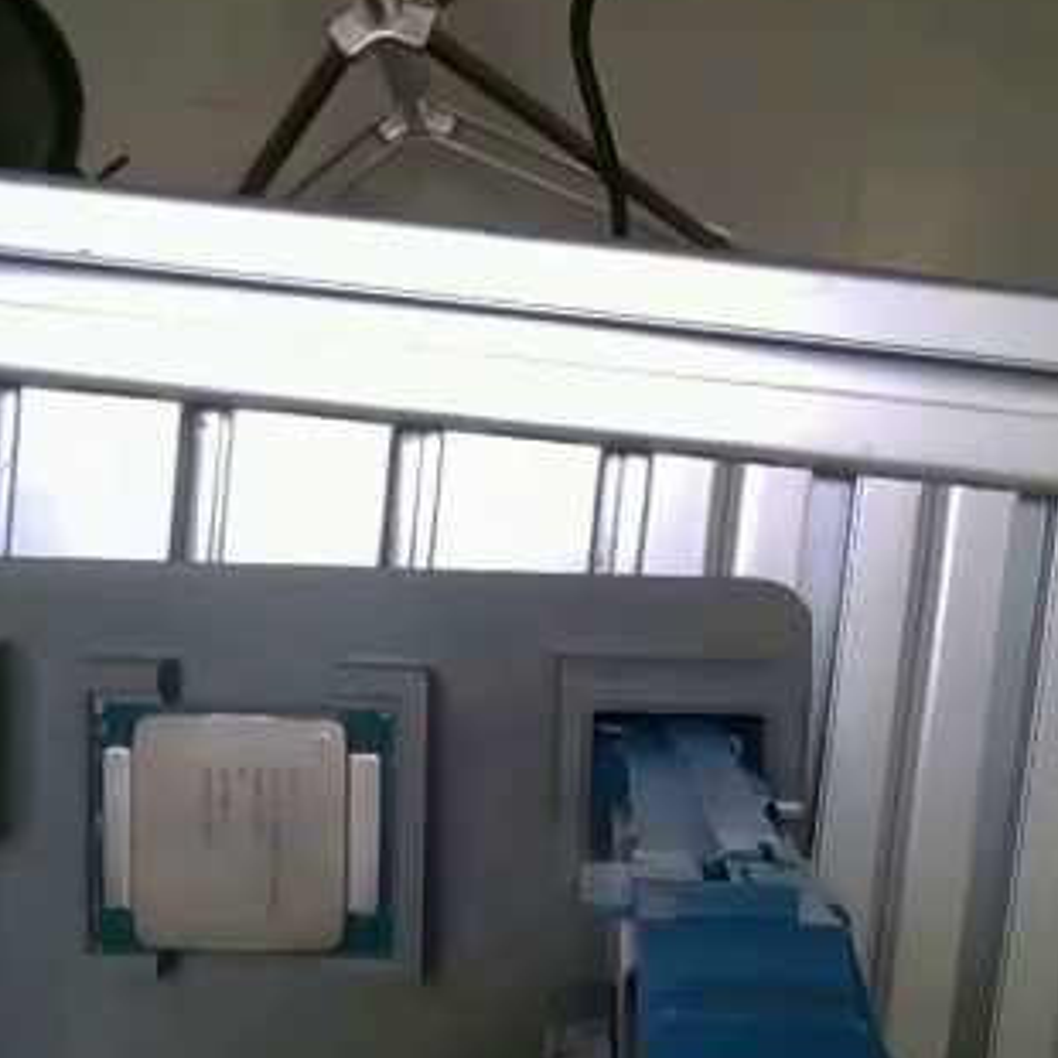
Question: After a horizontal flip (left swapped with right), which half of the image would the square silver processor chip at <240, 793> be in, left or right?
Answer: right

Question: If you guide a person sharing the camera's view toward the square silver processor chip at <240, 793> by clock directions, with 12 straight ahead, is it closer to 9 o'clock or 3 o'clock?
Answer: 9 o'clock

